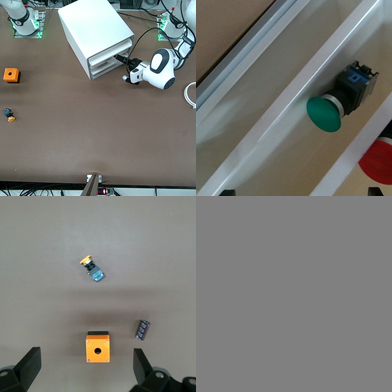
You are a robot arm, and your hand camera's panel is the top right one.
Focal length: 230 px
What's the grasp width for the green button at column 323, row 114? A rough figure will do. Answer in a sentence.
The span of the green button at column 323, row 114 from edge to edge is 0.04 metres.

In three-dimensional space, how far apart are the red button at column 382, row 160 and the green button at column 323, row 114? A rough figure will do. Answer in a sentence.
The estimated distance from the green button at column 323, row 114 to the red button at column 382, row 160 is 0.06 metres.

